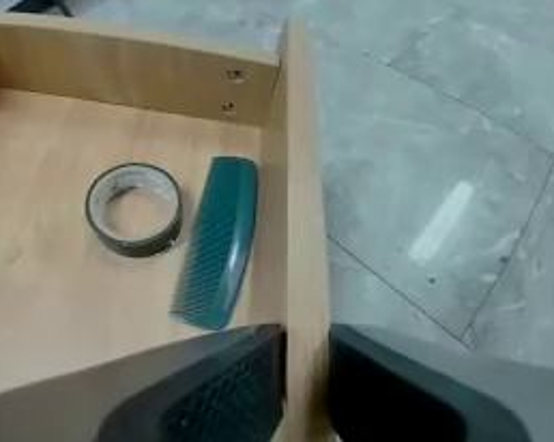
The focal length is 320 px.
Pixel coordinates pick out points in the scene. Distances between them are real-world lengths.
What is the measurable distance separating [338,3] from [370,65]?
31.6 cm

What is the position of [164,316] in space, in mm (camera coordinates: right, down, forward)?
(-58, 50, 164)

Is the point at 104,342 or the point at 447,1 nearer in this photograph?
the point at 104,342

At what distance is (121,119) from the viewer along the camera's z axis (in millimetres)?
202

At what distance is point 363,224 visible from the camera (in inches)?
18.80

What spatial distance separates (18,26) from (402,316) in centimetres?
48.8

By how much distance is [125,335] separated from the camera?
0.16 m

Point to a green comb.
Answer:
[215,241]

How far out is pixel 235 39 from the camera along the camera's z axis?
0.75 metres

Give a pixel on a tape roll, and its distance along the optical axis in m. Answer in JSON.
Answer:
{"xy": [134, 209], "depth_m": 0.176}

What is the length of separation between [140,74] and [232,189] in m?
0.10

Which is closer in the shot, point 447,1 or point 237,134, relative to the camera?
point 237,134

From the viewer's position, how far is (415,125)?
0.55 m

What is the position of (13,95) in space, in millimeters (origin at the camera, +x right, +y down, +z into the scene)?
(-196, -85, 194)

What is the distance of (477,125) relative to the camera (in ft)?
1.74

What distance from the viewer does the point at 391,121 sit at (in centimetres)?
56.0

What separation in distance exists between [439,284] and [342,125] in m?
0.32

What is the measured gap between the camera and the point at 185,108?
0.683 ft

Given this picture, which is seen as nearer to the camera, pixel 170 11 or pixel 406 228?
pixel 406 228
